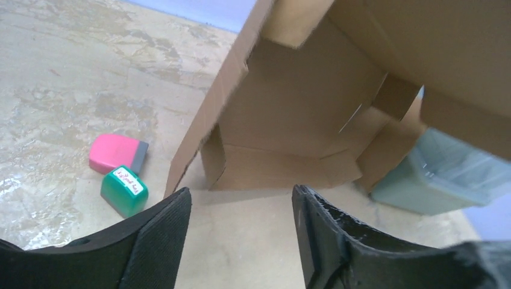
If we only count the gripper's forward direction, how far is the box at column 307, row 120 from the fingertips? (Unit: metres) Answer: 0.194 metres.
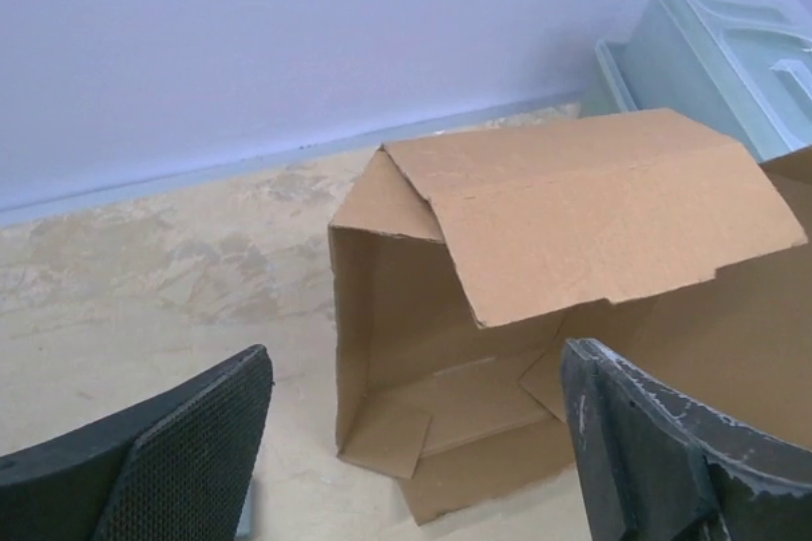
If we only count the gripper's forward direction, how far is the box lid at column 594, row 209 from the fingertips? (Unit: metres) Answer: 0.105 metres.
